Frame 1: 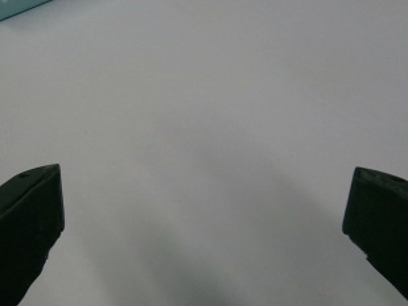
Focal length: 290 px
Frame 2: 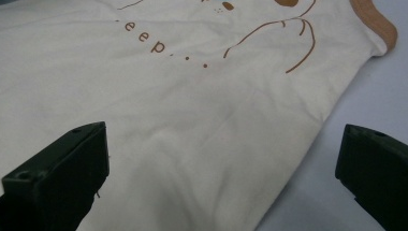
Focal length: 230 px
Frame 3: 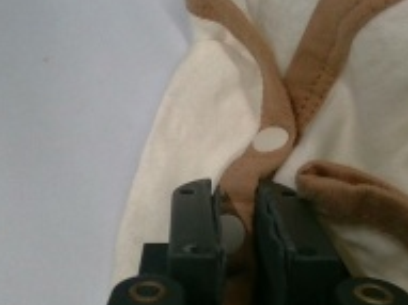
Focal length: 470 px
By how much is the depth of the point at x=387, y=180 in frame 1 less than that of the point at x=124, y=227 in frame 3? 2.7 cm
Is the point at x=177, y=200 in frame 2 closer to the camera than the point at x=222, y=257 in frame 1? yes
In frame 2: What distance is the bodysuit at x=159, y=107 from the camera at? 14.5 cm
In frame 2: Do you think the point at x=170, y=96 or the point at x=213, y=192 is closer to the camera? the point at x=213, y=192
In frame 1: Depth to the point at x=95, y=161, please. 19.0 cm
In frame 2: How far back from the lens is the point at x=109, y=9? 20.6 cm
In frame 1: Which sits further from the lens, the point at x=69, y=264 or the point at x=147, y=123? the point at x=147, y=123
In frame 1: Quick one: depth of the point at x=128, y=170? 18.6 cm
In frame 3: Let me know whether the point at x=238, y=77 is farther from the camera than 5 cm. yes
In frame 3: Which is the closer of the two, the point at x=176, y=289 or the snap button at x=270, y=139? the point at x=176, y=289
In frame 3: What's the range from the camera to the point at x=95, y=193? 12.0 cm
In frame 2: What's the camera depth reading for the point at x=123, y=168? 12.7 cm
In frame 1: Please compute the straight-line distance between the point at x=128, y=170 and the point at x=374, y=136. 16.7 cm
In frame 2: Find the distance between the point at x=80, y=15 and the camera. 20.4 cm
